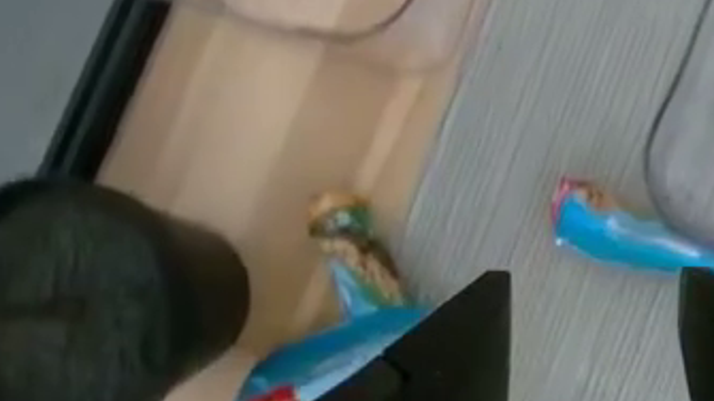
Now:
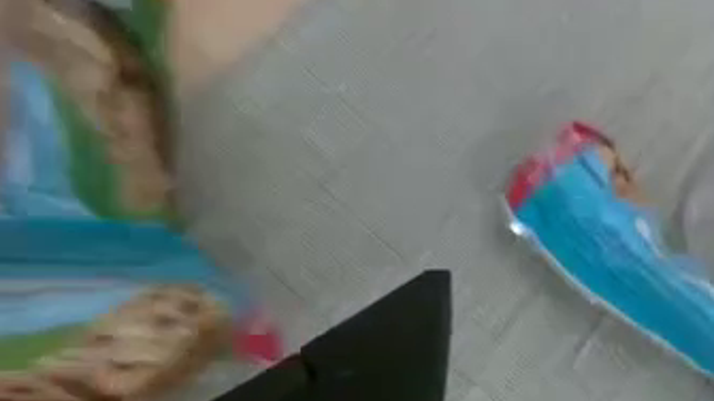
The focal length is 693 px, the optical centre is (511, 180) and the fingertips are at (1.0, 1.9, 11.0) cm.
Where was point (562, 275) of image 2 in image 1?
[591, 259]
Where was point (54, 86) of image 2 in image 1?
[343, 265]
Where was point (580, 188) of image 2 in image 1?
[575, 215]
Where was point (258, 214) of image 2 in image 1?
[440, 283]
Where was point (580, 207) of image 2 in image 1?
[578, 225]
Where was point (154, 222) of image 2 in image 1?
[399, 303]
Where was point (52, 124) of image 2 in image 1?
[349, 279]
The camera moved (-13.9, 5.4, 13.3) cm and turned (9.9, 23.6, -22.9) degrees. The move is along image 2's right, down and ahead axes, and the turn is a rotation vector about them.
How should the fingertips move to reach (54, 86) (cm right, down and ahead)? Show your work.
Same point in image 1: (343, 265)
Lens distortion: small
With the camera's turn undone = (343, 265) rotated by (-9.9, -23.6, 22.9) degrees = (-76, 263)
Shift in y = 263 - 86 = 177 px
Pixels from centre = 263 - 180 = 83 px
Depth = (focal length * move down - pixels from centre * move ahead) / shift = (693 * 5.4 - 83 * 13.3) / 177 = (3742.2 - 1103.9) / 177 = 2638.3 / 177 = 14.9 cm
Right of the camera = (x - centre x) * depth / focal length = (54 - 511) * 14.9 / 693 = -9.8 cm
Down from the camera = (y - centre y) * depth / focal length = (86 - 180) * 14.9 / 693 = -2.0 cm
From the fingertips = (right, down, depth) - fingertips = (-9.8, -2.0, 14.9) - (1.0, 1.9, 11.0) = (-10.8, -3.9, 3.9) cm
Between the fingers? no
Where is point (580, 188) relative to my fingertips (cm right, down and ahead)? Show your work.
Same point in image 1: (575, 215)
Lens distortion: small
With the camera's turn undone = (575, 215) rotated by (-9.9, -23.6, 22.9) degrees = (240, 305)
Shift in x = 240 - 580 = -340 px
Pixels from centre = 240 - 511 = -271 px
Depth = (focal length * move right - pixels from centre * move ahead) / shift = (693 * (-13.9) - (-271) * 13.3) / (-340) = (-9632.7 - (-3604.3)) / (-340) = -6028.4 / (-340) = 17.7 cm
Right of the camera = (x - centre x) * depth / focal length = (580 - 511) * 17.7 / 693 = 1.8 cm
Down from the camera = (y - centre y) * depth / focal length = (188 - 180) * 17.7 / 693 = 0.2 cm
From the fingertips = (right, down, depth) - fingertips = (1.8, 0.2, 17.7) - (1.0, 1.9, 11.0) = (0.8, -1.7, 6.7) cm
Between the fingers? no
